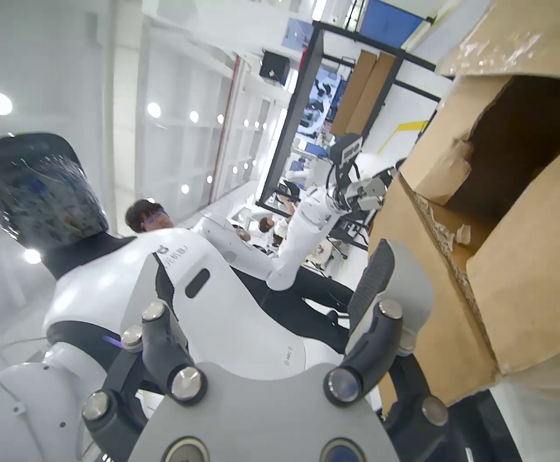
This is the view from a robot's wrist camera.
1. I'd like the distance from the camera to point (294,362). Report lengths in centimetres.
41.1 centimeters.
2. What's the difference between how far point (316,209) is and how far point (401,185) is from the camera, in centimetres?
27.7 centimeters.
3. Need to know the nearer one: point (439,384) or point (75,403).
Point (439,384).
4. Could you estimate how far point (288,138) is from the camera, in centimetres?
98.8 centimeters.
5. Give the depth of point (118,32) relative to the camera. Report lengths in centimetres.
267.1 centimeters.
